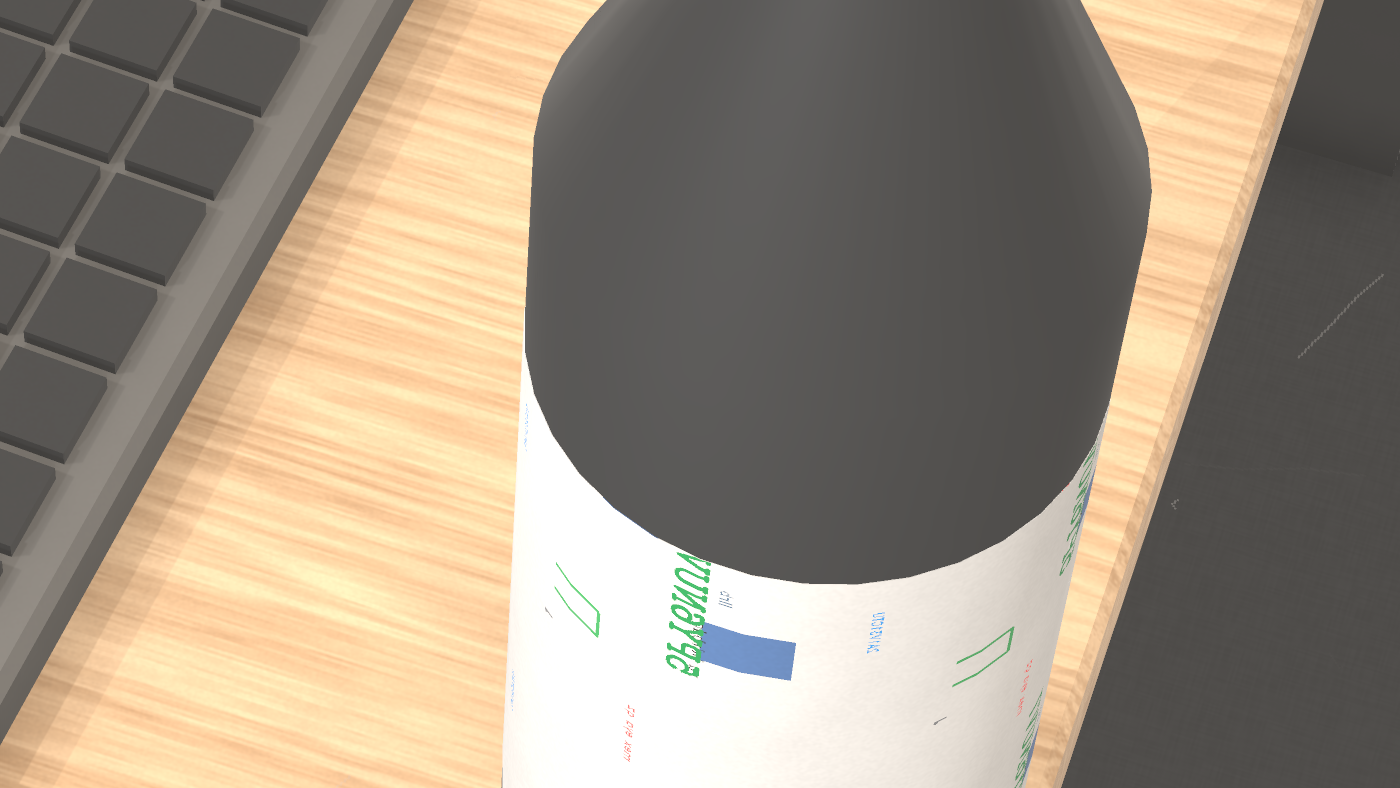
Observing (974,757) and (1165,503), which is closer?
(974,757)

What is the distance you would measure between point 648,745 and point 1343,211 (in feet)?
3.528

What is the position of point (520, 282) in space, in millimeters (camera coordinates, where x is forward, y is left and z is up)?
(820, 30, 19)

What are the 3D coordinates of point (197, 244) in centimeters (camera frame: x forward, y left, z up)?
(80.4, 8.2, 2.4)

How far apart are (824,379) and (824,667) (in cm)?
6.0

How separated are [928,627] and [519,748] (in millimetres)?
90

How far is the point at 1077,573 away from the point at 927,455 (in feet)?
0.682

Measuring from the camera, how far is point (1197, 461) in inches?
64.30

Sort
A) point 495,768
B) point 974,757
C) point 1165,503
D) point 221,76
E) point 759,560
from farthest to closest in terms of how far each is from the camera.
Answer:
point 1165,503 → point 221,76 → point 495,768 → point 974,757 → point 759,560

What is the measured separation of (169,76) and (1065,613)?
0.175m

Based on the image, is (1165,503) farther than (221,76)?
Yes

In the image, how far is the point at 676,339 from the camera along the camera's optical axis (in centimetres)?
58.1

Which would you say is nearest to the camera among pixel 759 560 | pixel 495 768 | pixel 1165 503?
pixel 759 560

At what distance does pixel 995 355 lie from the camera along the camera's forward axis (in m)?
0.581

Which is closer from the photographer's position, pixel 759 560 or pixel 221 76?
pixel 759 560

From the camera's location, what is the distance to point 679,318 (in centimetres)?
58.0

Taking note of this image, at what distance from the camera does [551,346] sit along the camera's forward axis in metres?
0.608

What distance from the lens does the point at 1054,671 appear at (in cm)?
78.2

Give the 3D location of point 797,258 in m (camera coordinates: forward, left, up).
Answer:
(0.570, -0.011, 0.016)

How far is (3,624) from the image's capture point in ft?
2.492

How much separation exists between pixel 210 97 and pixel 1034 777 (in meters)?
0.180

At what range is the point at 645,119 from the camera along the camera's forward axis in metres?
0.576

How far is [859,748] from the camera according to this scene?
644 mm
